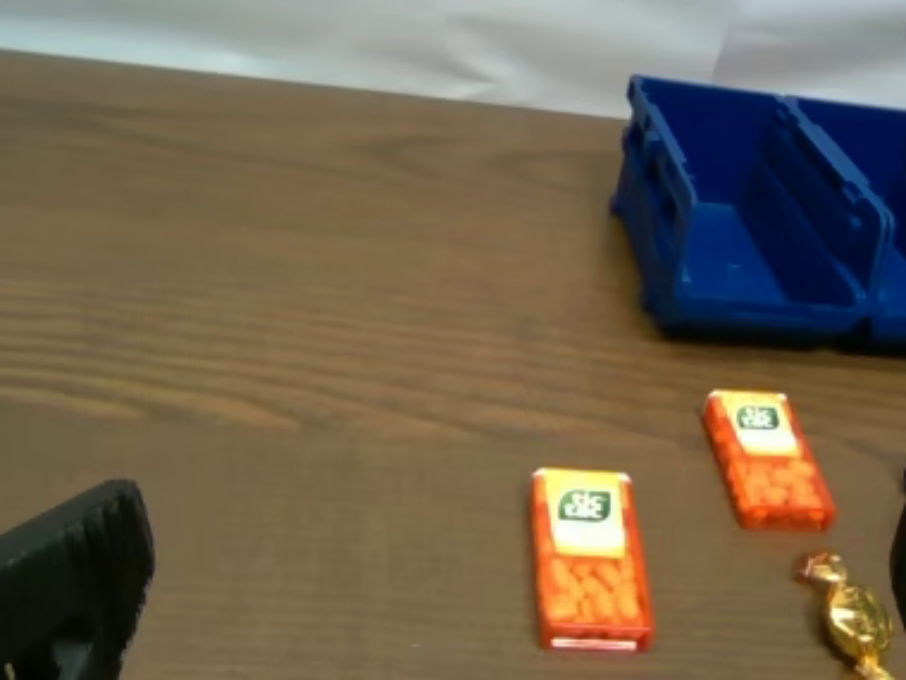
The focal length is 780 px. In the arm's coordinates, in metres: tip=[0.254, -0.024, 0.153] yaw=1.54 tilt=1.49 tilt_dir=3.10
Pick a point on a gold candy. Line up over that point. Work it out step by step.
Gold candy: at (859, 621)
Spot straight below the gripper: below the picture
Gap right in the picture: about 0.137 m
Gap up in the picture: about 0.100 m
Picture right, in the arm's axes = (cos(yaw), sin(yaw)) = (cos(1.54), sin(1.54)) = (0.031, 1.000)
Picture up, in the arm's axes = (-sin(yaw), cos(yaw)) = (-1.000, 0.031)
Move = gap right * picture right + gap up * picture up = 0.137 * (0.031, 1.000) + 0.100 * (-1.000, 0.031) = (-0.096, 0.140) m
New position = tip + move = (0.254, -0.024) + (-0.096, 0.140) = (0.158, 0.116) m
Length of the move = sqrt((-0.096)^2 + 0.140^2) = 0.170 m
Lined up before the move (within 0.02 m)? 0.170 >= 0.02, so no
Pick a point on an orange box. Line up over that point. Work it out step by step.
Orange box: at (587, 549)
Spot straight below the gripper: below the picture
Gap right in the picture: about 0.044 m
Gap up in the picture: about 0.112 m
Picture right, in the arm's axes = (cos(yaw), sin(yaw)) = (cos(1.54), sin(1.54)) = (0.031, 1.000)
Picture up, in the arm's axes = (-sin(yaw), cos(yaw)) = (-1.000, 0.031)
Move = gap right * picture right + gap up * picture up = 0.044 * (0.031, 1.000) + 0.112 * (-1.000, 0.031) = (-0.111, 0.047) m
New position = tip + move = (0.254, -0.024) + (-0.111, 0.047) = (0.143, 0.023) m
Length of the move = sqrt((-0.111)^2 + 0.047^2) = 0.121 m
Lined up before the move (within 0.02 m)? 0.121 >= 0.02, so no
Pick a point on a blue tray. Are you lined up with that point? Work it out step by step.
Blue tray: at (873, 225)
Spot straight below the gripper: below the picture
Gap right in the picture: about 0.172 m
Gap up in the picture: about 0.266 m
Picture right, in the arm's axes = (cos(yaw), sin(yaw)) = (cos(1.54), sin(1.54)) = (0.031, 1.000)
Picture up, in the arm's axes = (-sin(yaw), cos(yaw)) = (-1.000, 0.031)
Move = gap right * picture right + gap up * picture up = 0.172 * (0.031, 1.000) + 0.266 * (-1.000, 0.031) = (-0.261, 0.180) m
New position = tip + move = (0.254, -0.024) + (-0.261, 0.180) = (-0.007, 0.156) m
Length of the move = sqrt((-0.261)^2 + 0.180^2) = 0.317 m
Lined up (within 0.02 m)? 0.317 >= 0.02, so no
